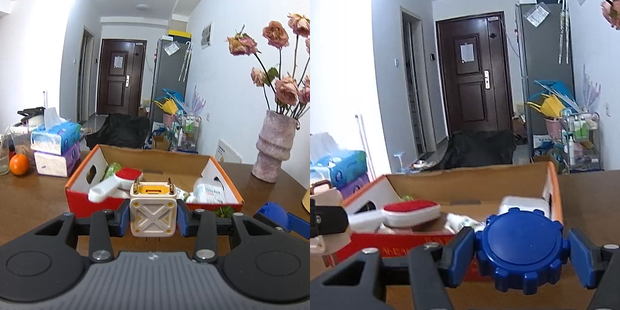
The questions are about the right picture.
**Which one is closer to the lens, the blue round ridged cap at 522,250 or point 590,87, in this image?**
The blue round ridged cap at 522,250.

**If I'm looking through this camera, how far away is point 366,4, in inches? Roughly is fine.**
100 inches.

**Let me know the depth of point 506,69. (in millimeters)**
4578 millimeters.

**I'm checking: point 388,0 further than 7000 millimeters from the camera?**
No.

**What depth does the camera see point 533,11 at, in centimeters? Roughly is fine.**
271 centimeters.

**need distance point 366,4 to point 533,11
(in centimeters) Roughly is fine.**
178 centimeters.

